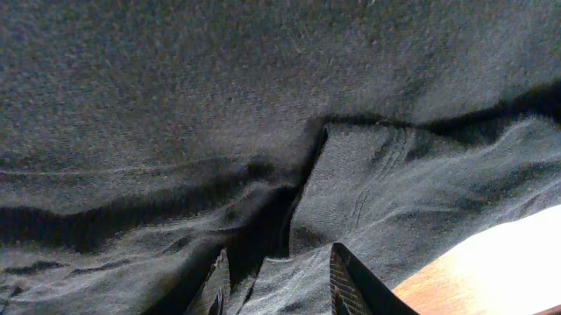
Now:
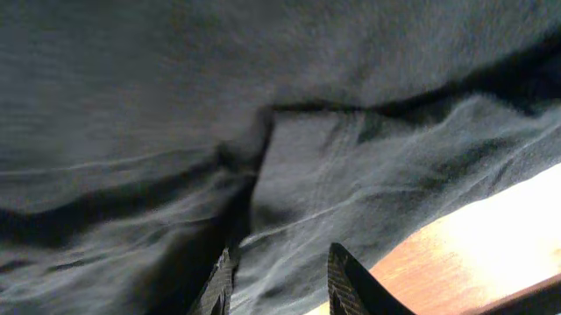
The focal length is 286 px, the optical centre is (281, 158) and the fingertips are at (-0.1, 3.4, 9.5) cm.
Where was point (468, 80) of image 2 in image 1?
[521, 101]
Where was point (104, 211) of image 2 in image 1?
[135, 216]
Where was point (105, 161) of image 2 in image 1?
[144, 166]
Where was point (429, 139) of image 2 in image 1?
[472, 159]
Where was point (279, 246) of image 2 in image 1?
[303, 259]
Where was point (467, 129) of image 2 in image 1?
[514, 151]
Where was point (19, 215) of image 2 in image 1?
[53, 216]
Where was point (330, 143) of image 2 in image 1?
[379, 159]
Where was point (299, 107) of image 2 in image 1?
[350, 120]
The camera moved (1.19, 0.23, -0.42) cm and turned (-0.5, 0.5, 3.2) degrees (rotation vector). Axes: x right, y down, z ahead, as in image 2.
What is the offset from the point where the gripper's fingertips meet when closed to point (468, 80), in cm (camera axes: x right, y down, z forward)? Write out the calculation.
Match in image 1: (521, 101)
Lens distortion: small
With the camera's turn undone = (521, 101) rotated by (0.5, -0.5, -3.2) degrees = (514, 86)
Shift in x = 514 - 468 = 46 px
Pixels from centre = 514 - 281 = 233 px
Depth = (focal length * move right - pixels from centre * move ahead) / shift = (286 * 1.19 - 233 * (-0.42)) / 46 = (340.34 - (-97.86)) / 46 = 438.2 / 46 = 9.5 cm
Right of the camera = (x - centre x) * depth / focal length = (468 - 281) * 9.5 / 286 = 6.2 cm
Down from the camera = (y - centre y) * depth / focal length = (80 - 158) * 9.5 / 286 = -2.6 cm
Offset = (right, down, depth) - fingertips = (6.2, -2.6, 9.5) - (-0.1, 3.4, 9.5) = (6.3, -6.0, 0.0) cm
Between the fingers? no
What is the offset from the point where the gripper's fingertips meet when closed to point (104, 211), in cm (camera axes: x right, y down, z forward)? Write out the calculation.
Match in image 1: (135, 216)
Lens distortion: small
With the camera's turn undone = (135, 216) rotated by (0.5, -0.5, -3.2) degrees = (136, 222)
Shift in x = 136 - 104 = 32 px
Pixels from centre = 136 - 281 = -145 px
Depth = (focal length * move right - pixels from centre * move ahead) / shift = (286 * 1.19 - (-145) * (-0.42)) / 32 = (340.34 - 60.9) / 32 = 279.44 / 32 = 8.7 cm
Right of the camera = (x - centre x) * depth / focal length = (104 - 281) * 8.7 / 286 = -5.4 cm
Down from the camera = (y - centre y) * depth / focal length = (211 - 158) * 8.7 / 286 = 1.6 cm
Offset = (right, down, depth) - fingertips = (-5.4, 1.6, 8.7) - (-0.1, 3.4, 9.5) = (-5.3, -1.8, -0.8) cm
Between the fingers? no
